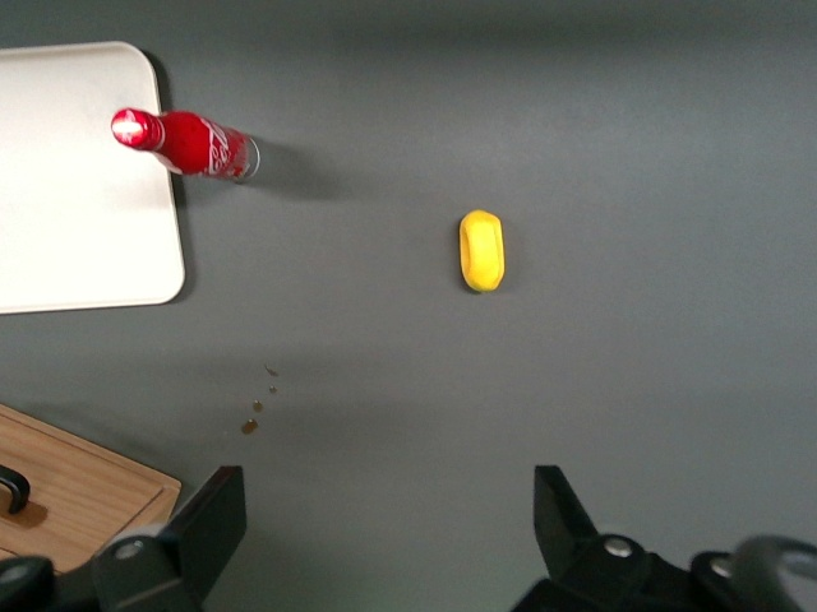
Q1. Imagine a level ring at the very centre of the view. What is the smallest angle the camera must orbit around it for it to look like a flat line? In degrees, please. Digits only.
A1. 80

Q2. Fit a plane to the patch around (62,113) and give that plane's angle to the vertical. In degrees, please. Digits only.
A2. 89

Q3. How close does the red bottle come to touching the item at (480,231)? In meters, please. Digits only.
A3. 0.212

